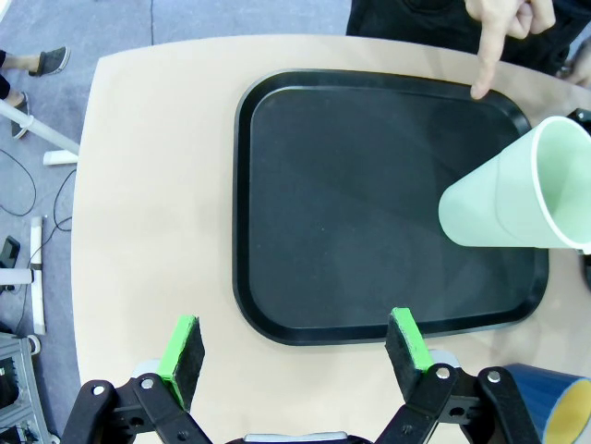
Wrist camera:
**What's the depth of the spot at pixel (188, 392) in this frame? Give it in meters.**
0.109 meters

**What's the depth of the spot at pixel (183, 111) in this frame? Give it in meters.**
0.322 meters

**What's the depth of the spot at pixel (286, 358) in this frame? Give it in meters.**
0.302 meters

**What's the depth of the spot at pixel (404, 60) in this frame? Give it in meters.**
0.338 meters

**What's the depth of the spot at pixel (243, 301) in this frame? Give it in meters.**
0.291 meters

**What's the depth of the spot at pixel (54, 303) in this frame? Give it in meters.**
1.104 meters

